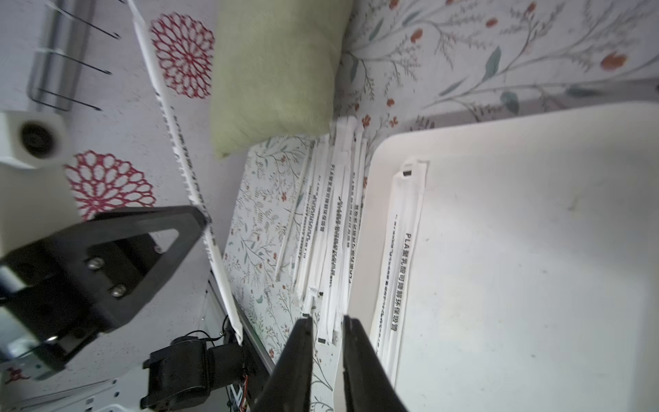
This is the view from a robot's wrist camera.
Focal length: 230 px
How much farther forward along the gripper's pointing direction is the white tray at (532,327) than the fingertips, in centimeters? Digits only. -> 4.6
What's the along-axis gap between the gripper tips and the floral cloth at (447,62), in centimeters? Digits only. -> 21.4
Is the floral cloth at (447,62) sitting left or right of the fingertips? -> right
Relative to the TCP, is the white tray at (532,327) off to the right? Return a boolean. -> True
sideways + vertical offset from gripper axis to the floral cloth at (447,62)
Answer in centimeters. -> right by 12.4, up by 10.2
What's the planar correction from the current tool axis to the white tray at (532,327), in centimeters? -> right by 14.3, down by 5.7
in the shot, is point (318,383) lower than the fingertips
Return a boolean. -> True
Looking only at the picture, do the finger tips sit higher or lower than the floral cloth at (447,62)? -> Lower
